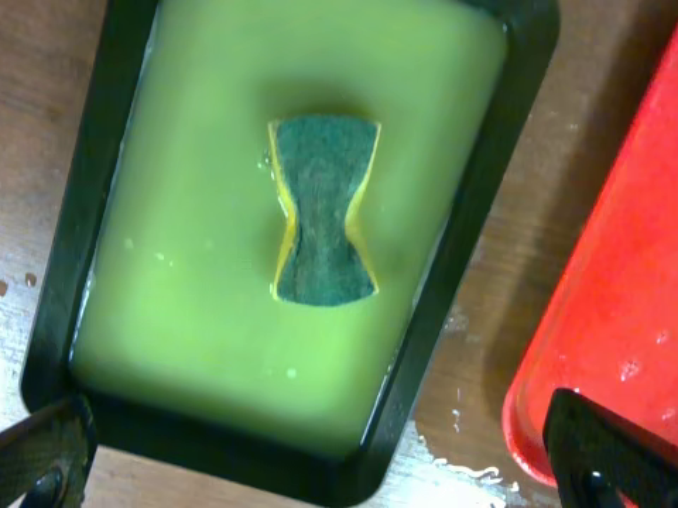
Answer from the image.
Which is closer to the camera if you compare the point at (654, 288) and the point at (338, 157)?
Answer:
The point at (338, 157).
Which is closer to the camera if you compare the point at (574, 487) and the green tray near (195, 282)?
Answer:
The point at (574, 487).
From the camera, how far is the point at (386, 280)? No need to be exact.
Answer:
25 centimeters.
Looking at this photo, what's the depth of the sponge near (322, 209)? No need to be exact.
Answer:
22 centimeters.
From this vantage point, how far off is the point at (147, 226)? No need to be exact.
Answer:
24 centimeters.
